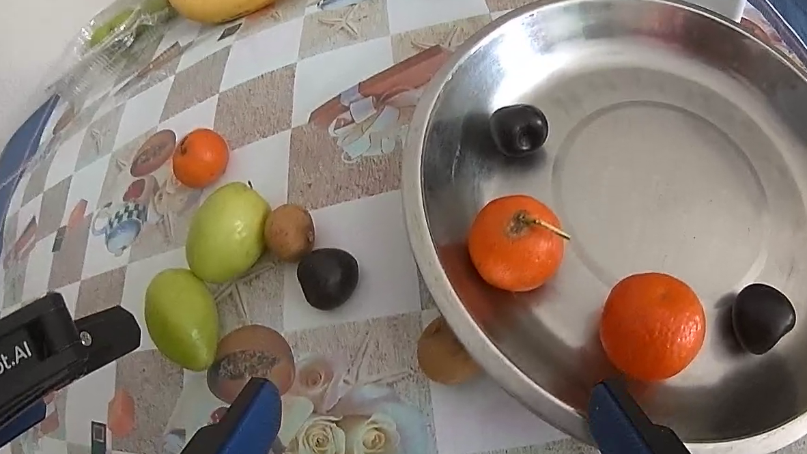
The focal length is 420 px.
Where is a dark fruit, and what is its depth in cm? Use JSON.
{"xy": [765, 315], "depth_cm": 12.3}
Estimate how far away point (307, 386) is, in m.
0.171
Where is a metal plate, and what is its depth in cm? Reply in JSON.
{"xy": [693, 158], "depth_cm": 17.1}
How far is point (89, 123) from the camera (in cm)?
31.2
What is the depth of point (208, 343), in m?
0.170
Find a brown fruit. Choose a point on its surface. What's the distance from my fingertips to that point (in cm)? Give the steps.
Where the fingertips would meet: pixel (435, 384), depth ~ 12.9 cm
Brown fruit: pixel (291, 232), depth ~ 17.7 cm
Forward = object depth - fingertip depth = 17.7 - 12.9 = 4.8 cm
Right of the fingertips ~ -6.3 cm
Down from the fingertips ~ -5.2 cm
Distance = sqrt(forward**2 + right**2 + down**2) = sqrt(4.8**2 + (-6.3)**2 + (-5.2)**2) = 9.5 cm
